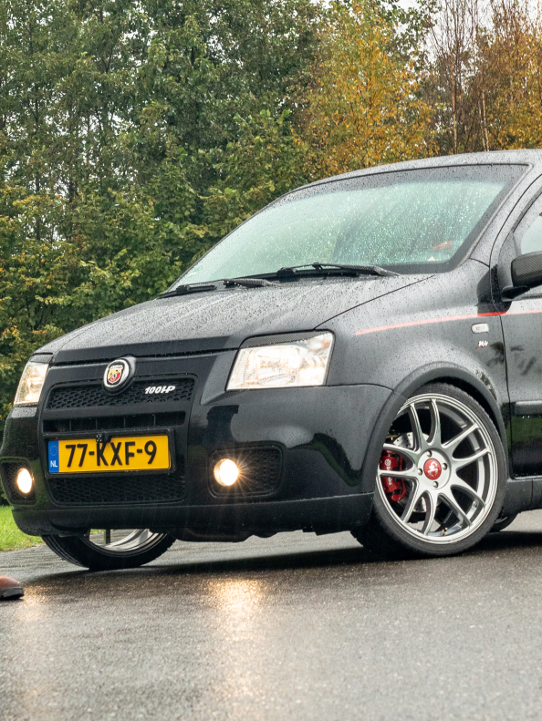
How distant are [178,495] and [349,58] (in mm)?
37051

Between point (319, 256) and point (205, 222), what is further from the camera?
point (205, 222)

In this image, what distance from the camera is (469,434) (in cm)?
738

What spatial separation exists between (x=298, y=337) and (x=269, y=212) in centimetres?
210

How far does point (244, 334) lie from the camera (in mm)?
7229

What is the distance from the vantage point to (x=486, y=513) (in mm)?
7424

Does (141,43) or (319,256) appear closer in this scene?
(319,256)

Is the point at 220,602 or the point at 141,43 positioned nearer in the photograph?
the point at 220,602

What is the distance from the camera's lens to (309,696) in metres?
4.29

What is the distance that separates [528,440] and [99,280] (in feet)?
129

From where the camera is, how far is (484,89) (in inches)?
1552

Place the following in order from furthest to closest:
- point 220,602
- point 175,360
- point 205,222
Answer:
point 205,222
point 175,360
point 220,602

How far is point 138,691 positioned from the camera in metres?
4.50

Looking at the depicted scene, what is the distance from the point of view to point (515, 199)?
8067 mm

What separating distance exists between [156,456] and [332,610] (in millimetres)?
1599

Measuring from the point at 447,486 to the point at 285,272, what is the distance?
4.11 ft

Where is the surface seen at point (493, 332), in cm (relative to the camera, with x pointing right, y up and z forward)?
(91, 12, 763)

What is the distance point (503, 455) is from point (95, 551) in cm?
183

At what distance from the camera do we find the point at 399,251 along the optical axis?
8053 mm

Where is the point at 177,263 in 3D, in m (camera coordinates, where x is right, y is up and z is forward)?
(-2.43, 2.52, 48.29)

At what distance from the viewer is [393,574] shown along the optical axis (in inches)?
263

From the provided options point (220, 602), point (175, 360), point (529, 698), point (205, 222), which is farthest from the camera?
point (205, 222)

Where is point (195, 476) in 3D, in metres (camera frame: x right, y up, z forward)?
(-0.28, -0.43, 7.05)
